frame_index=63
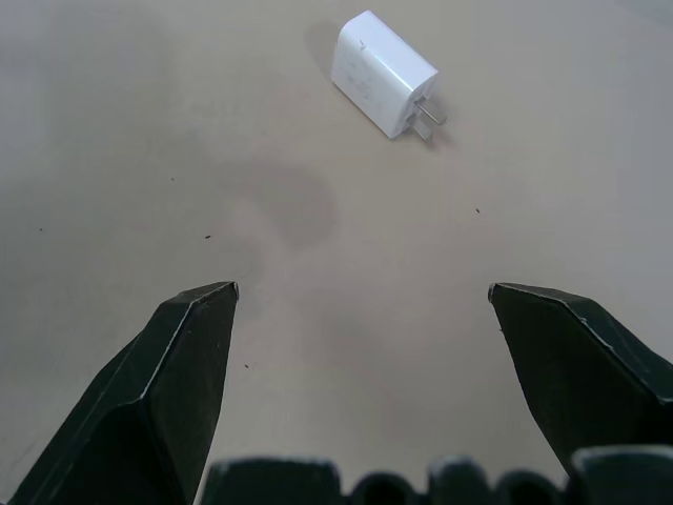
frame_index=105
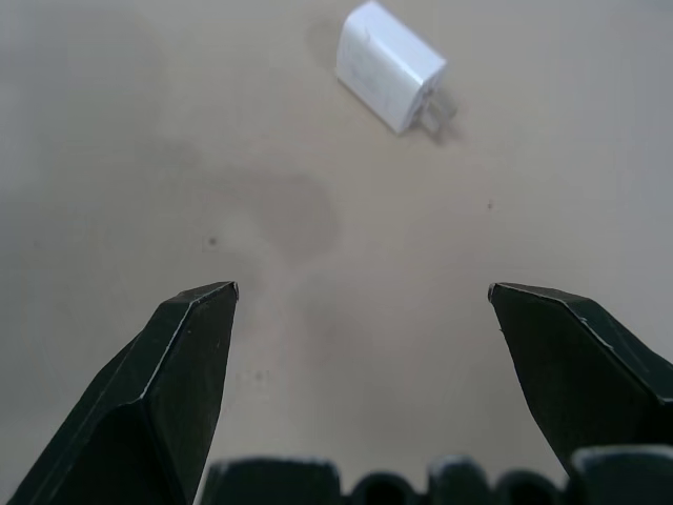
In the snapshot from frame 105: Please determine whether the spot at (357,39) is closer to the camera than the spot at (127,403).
No
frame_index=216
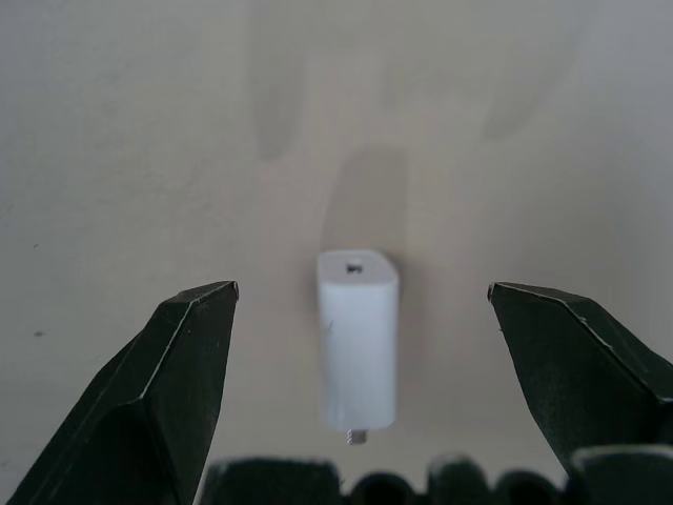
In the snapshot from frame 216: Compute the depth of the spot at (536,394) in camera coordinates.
8.4 cm
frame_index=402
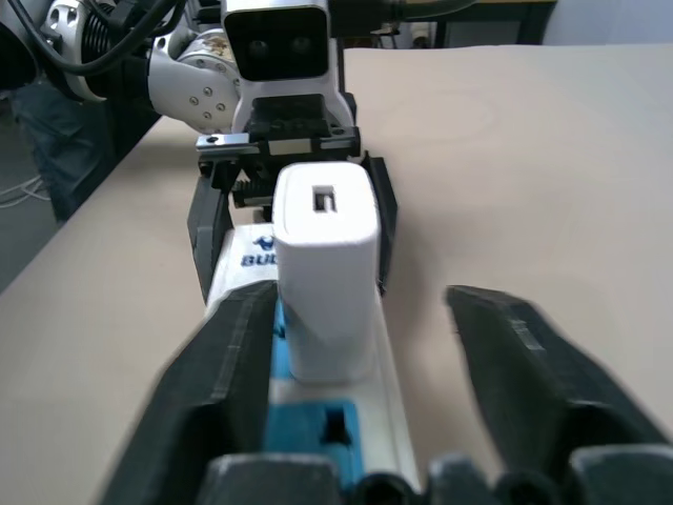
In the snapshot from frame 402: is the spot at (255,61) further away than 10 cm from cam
Yes
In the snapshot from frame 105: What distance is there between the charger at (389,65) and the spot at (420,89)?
1.7 cm
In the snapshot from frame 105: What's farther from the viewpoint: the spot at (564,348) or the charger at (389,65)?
The charger at (389,65)
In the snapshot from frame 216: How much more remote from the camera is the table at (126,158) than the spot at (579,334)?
7.0 cm
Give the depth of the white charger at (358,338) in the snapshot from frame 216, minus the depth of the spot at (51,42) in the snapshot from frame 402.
-11.6 cm
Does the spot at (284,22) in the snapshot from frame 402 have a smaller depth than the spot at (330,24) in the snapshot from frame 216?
No
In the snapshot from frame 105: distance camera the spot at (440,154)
20.9 cm
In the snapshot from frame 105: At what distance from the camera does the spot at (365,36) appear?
18.5 cm
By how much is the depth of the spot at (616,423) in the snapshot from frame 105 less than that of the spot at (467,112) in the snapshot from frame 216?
8.7 cm
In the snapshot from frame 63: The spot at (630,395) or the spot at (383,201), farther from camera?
The spot at (383,201)
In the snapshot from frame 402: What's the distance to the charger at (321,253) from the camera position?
9.6 cm
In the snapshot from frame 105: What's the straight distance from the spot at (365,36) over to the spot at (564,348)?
16.2 cm
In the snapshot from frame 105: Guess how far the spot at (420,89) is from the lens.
18.6 cm
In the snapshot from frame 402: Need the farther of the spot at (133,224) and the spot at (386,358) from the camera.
The spot at (133,224)
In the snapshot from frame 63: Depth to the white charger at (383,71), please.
19.1 cm
